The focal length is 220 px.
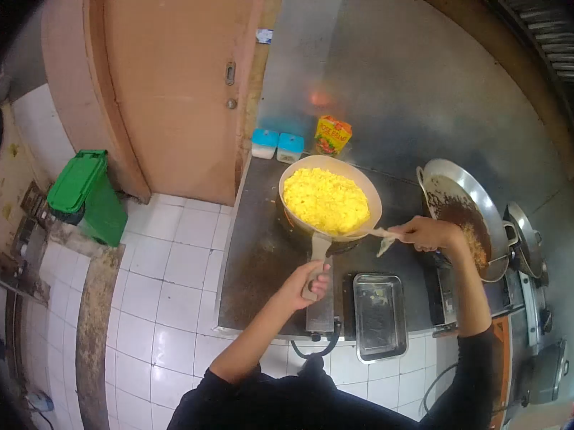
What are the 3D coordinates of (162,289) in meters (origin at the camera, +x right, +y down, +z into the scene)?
(-0.877, 0.508, 1.298)

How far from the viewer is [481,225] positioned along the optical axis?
70.6 centimetres

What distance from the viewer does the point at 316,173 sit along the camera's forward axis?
2.284 feet

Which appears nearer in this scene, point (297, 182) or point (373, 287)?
point (297, 182)

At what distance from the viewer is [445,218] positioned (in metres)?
0.66

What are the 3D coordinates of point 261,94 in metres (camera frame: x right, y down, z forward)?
(-0.104, -0.471, 0.766)

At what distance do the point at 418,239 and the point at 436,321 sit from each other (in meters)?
0.65

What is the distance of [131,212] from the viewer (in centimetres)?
150.7

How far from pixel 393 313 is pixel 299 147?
0.76 meters

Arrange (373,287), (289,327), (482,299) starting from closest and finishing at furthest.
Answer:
(482,299) → (289,327) → (373,287)

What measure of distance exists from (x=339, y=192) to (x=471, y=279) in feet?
1.56

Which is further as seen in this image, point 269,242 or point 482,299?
point 269,242

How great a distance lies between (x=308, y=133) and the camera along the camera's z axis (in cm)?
88.9

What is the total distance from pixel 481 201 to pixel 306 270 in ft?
2.91

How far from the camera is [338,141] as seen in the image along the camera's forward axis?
32.40 inches

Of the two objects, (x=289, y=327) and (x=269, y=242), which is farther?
(x=269, y=242)

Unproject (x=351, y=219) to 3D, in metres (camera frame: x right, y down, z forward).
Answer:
(0.196, 0.014, 0.649)

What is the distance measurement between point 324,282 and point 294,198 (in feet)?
0.87

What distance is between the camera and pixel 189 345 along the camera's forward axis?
1.14 m

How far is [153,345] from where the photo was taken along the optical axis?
3.524 ft

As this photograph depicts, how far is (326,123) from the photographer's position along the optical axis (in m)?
0.79

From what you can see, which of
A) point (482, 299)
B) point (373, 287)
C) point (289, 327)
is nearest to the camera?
point (482, 299)

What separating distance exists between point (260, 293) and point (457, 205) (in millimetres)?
832
